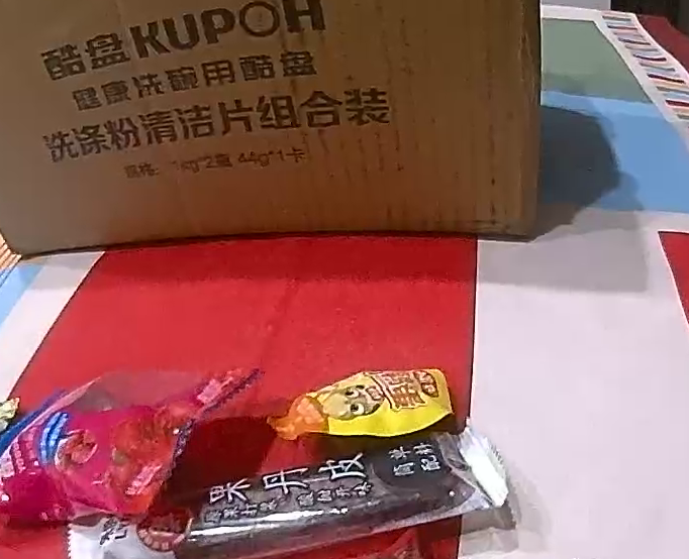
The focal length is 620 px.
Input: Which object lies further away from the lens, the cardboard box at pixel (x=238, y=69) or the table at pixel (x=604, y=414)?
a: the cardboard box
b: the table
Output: a: the cardboard box
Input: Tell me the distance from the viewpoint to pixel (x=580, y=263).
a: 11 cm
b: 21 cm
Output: b: 21 cm
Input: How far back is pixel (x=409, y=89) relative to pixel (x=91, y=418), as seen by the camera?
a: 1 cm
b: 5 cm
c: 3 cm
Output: b: 5 cm
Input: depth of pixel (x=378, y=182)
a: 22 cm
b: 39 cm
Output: a: 22 cm
